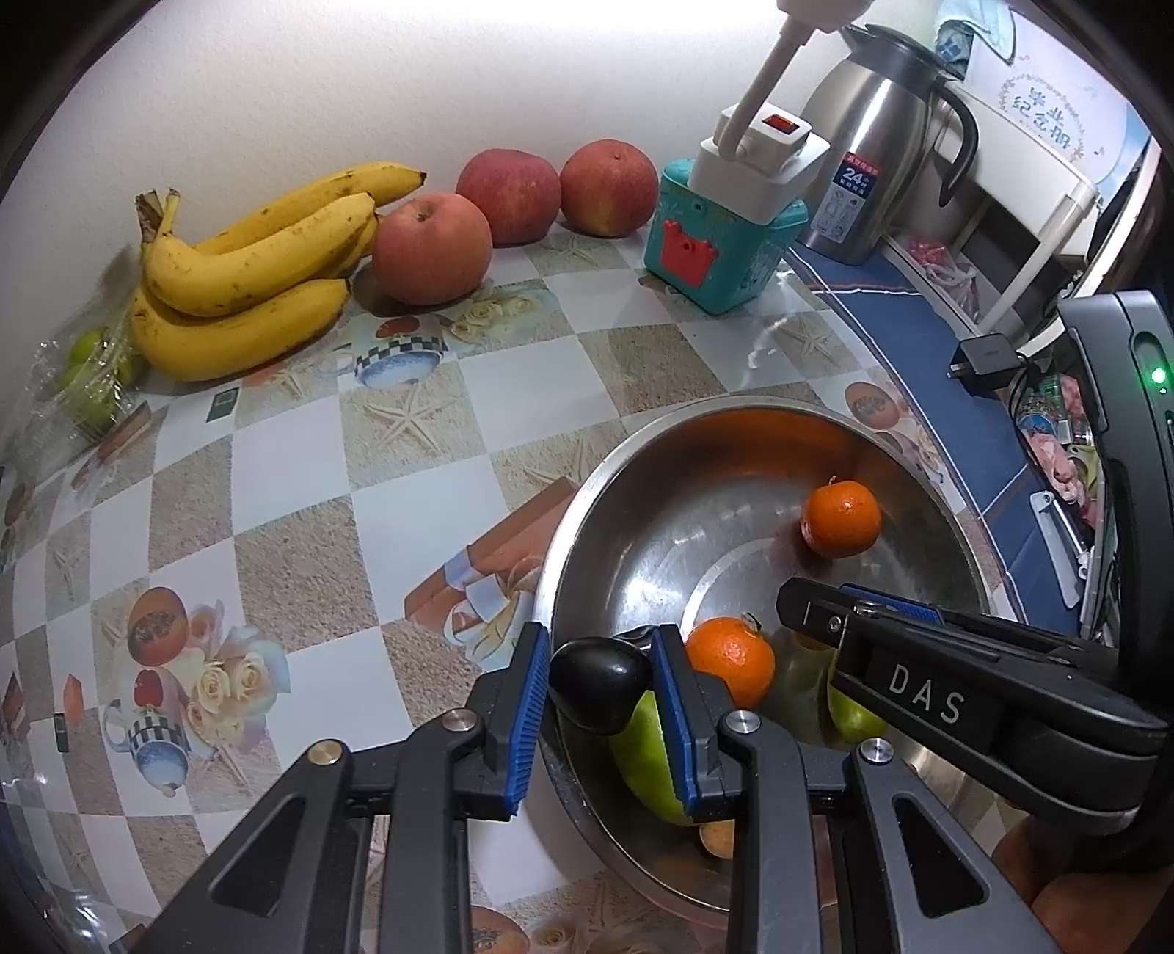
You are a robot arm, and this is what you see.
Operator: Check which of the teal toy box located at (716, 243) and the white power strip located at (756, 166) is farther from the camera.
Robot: teal toy box
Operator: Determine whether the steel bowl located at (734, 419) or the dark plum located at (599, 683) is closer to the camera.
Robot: dark plum
